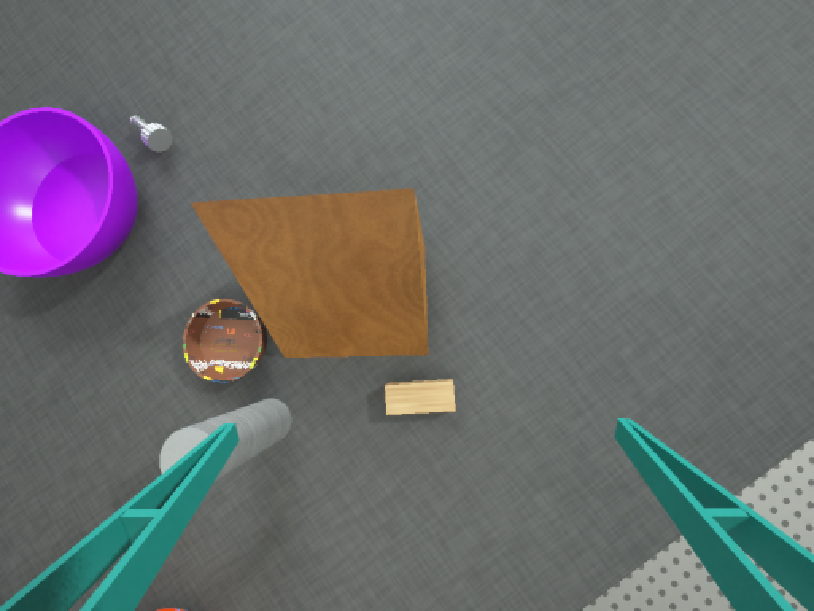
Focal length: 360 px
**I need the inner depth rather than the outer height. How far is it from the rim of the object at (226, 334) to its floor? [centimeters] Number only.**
1.1

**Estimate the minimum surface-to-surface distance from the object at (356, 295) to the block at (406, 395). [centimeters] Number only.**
1.7

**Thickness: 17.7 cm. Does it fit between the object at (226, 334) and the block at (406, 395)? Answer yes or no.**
No

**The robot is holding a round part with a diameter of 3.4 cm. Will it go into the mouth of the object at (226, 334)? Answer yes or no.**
Yes

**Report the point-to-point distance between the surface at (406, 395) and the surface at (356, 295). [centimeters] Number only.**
7.5

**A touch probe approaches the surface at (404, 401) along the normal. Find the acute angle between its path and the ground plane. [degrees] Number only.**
90

